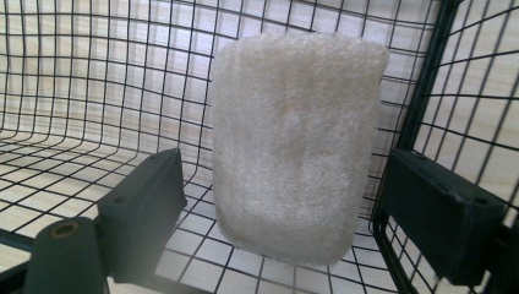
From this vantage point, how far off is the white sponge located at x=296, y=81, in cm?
~8.0 centimetres

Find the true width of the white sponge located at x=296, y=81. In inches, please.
~2.1 inches

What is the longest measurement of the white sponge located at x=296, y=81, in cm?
~7.6 centimetres

